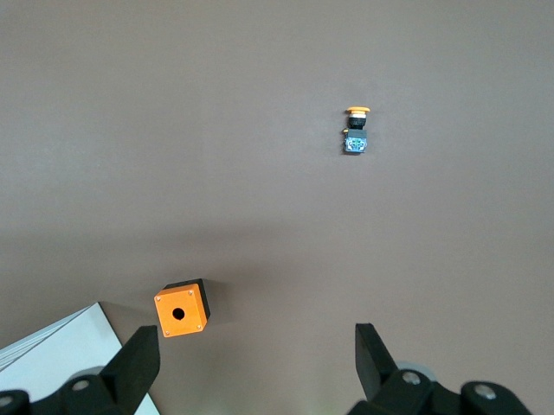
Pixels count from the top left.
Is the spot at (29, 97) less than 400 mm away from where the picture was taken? nope
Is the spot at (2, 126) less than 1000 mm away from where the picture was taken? yep
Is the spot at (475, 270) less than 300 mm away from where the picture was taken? nope
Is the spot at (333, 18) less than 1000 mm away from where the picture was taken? yep
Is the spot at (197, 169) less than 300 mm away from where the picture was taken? nope
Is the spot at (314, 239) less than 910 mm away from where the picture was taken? yep
